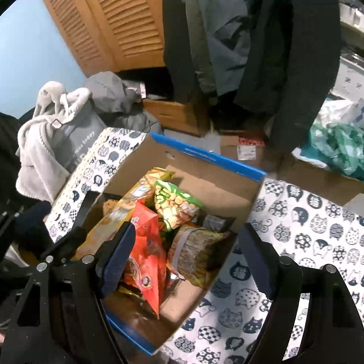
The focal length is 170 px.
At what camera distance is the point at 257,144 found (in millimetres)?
630

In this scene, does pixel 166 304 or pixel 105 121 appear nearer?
pixel 166 304

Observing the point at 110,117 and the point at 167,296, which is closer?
the point at 167,296

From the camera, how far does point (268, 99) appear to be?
0.453 meters

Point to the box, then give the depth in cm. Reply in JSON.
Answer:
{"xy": [208, 157], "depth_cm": 27.2}

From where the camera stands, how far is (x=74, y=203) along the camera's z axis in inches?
17.25

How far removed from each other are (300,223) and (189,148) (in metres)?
0.254

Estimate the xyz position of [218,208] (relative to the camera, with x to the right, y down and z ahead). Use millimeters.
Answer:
(72, 52, 331)

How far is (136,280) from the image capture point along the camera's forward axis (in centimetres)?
20.0

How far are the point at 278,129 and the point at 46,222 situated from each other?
0.725 meters

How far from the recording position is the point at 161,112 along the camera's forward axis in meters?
0.872

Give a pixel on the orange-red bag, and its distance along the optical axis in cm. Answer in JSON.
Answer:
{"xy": [149, 238], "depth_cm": 20.8}

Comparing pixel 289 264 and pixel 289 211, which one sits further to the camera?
pixel 289 211

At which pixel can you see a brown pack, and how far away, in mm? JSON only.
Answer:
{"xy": [196, 252], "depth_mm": 197}

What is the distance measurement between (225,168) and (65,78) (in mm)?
1139

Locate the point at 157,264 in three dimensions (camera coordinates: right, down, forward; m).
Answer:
(-0.031, 0.103, 0.197)

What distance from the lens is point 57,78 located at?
710mm

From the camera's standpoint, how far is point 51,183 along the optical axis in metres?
0.411

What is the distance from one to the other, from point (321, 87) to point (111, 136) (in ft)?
1.971

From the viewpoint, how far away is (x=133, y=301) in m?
0.269
